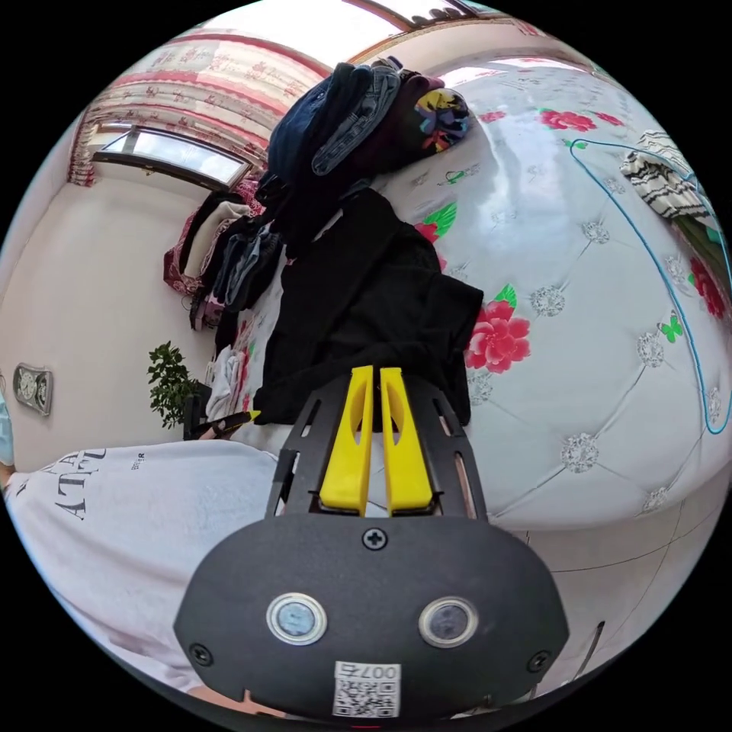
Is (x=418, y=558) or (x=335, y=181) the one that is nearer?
(x=418, y=558)

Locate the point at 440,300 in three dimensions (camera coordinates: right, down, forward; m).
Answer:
(0.094, -0.091, 0.256)

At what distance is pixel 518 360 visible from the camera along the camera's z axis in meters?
0.19

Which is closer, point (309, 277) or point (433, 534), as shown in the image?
point (433, 534)

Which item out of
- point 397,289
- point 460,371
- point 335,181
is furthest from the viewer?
point 335,181

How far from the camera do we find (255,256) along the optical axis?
74.5 centimetres

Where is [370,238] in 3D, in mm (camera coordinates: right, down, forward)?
(9, -286, 408)

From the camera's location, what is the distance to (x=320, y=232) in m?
0.64

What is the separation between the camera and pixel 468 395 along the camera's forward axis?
8.85 inches

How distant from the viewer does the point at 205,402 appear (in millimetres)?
1000

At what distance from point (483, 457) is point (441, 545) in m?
0.19

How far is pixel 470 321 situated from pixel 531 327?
0.07m

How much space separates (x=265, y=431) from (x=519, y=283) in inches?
26.14

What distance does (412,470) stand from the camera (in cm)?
6.7

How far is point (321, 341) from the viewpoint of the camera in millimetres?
437

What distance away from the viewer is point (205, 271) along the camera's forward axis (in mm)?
749

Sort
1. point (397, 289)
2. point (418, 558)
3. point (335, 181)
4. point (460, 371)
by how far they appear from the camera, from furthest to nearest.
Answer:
point (335, 181) → point (397, 289) → point (460, 371) → point (418, 558)

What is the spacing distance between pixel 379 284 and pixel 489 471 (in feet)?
1.09

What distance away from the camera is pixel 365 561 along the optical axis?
0.04 metres

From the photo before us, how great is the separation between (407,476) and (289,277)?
727 millimetres

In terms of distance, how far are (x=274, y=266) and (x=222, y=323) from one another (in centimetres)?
64.1

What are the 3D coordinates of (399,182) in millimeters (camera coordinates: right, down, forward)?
(82, -467, 403)

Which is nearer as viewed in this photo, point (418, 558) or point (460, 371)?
point (418, 558)
